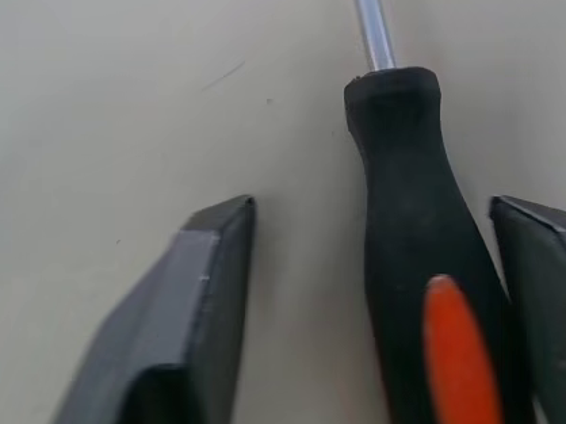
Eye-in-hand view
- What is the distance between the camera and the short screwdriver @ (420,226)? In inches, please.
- ~3.5 in
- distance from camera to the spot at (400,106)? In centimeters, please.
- ~9.5 cm
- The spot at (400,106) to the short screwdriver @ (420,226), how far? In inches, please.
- ~0.9 in
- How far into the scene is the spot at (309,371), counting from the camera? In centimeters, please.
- ~9.6 cm
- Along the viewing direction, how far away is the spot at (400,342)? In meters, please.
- ~0.083 m
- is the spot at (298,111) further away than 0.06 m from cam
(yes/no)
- yes
